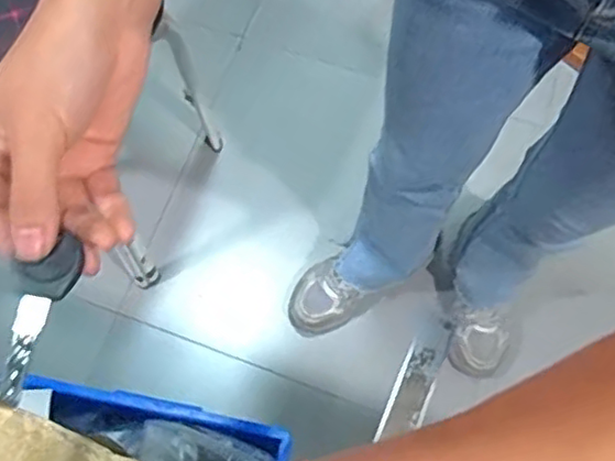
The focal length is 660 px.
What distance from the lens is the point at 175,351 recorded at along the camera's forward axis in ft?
3.558

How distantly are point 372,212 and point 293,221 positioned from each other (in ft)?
0.856

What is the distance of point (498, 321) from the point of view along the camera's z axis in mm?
1072

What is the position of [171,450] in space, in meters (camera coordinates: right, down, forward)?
(-0.157, 0.253, 0.749)

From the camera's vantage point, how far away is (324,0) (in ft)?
4.694

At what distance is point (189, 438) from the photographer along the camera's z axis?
0.761 metres

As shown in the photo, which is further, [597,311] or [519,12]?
[597,311]

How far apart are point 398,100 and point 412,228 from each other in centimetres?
33.1

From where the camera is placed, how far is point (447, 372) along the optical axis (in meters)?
1.078

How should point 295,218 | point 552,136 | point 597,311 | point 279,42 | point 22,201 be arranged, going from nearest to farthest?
point 22,201 → point 552,136 → point 597,311 → point 295,218 → point 279,42

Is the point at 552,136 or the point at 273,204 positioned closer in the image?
the point at 552,136

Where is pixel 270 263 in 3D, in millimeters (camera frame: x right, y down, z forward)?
(-67, 58, 1163)

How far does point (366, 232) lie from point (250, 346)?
29.4cm

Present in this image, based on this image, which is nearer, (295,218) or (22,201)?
(22,201)

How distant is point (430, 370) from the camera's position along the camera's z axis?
1.116 feet

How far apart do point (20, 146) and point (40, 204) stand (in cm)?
2.5

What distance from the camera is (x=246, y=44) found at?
1346 mm

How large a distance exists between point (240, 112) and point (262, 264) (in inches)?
13.50

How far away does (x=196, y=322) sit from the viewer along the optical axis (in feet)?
3.647

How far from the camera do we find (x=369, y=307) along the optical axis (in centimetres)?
114.5

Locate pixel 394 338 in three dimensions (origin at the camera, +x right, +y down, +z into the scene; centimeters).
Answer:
(14.2, 17.9, 111.7)

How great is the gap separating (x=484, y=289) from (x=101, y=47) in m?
0.856

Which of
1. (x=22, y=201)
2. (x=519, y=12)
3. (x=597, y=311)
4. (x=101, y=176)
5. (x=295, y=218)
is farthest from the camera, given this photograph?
(x=295, y=218)
